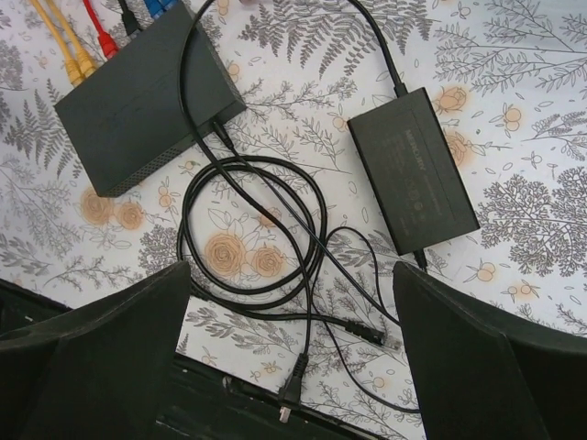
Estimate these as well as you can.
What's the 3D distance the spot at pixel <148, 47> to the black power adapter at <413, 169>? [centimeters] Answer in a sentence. The 3D distance between the spot at pixel <148, 47> and the black power adapter at <413, 169> comes to 24.2 cm.
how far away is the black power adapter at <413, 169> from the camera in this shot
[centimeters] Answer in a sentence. The distance from the camera to the black power adapter at <413, 169> is 24.8 cm.
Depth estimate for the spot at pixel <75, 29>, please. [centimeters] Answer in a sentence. The spot at pixel <75, 29> appears at a camera distance of 35.2 cm.
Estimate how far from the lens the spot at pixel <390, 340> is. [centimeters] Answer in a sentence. The range from the camera to the spot at pixel <390, 340> is 29.5 cm.
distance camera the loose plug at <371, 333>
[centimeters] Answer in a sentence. The camera sees the loose plug at <371, 333> at a depth of 29.4 cm.
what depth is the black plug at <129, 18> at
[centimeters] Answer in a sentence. The distance between the camera and the black plug at <129, 18> comes out to 32.0 cm.
